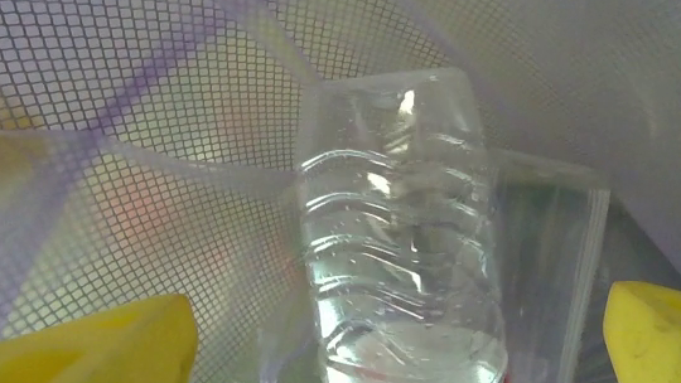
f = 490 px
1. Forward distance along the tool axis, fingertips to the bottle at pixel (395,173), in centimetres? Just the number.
6.4
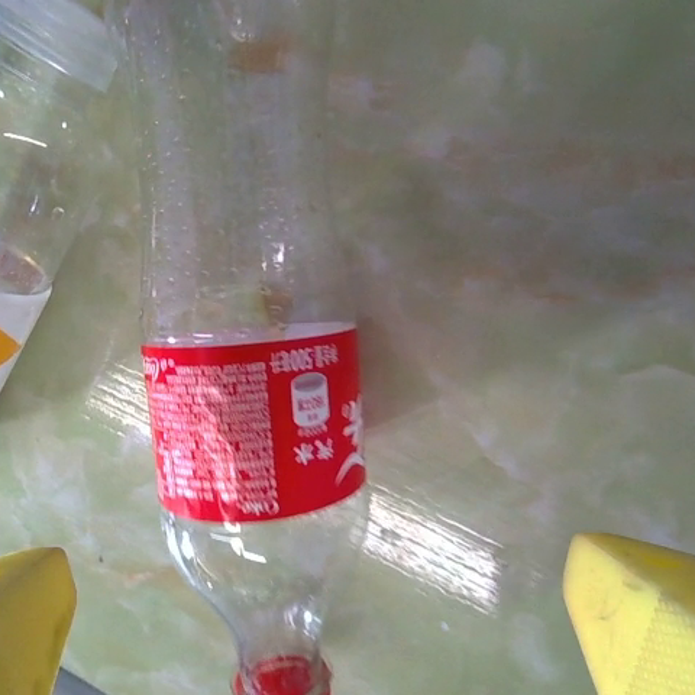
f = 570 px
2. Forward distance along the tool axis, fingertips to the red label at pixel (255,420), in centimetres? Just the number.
4.8
